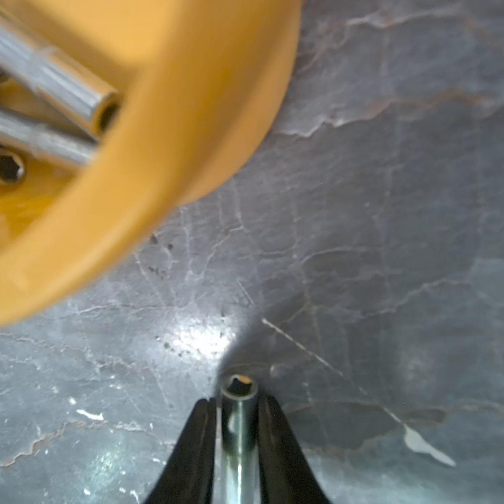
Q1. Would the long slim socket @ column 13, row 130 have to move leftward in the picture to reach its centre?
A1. no

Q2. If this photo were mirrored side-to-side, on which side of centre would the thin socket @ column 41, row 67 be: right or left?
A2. right

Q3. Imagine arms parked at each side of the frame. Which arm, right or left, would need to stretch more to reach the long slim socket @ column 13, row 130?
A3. right

